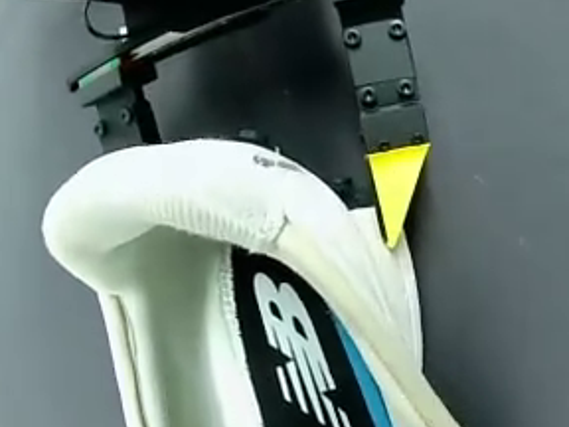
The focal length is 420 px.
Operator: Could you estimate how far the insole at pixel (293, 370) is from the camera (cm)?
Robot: The insole at pixel (293, 370) appears at a camera distance of 11.8 cm.
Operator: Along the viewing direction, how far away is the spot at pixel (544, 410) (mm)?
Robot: The distance from the camera to the spot at pixel (544, 410) is 129 mm.
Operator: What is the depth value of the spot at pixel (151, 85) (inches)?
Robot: The range from the camera to the spot at pixel (151, 85) is 9.0 in.
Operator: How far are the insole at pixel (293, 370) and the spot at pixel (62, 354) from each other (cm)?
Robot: Measured in 3D, the distance from the insole at pixel (293, 370) to the spot at pixel (62, 354) is 18.3 cm.
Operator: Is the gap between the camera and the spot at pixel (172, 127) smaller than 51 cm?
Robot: yes
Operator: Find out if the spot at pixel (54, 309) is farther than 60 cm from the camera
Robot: no
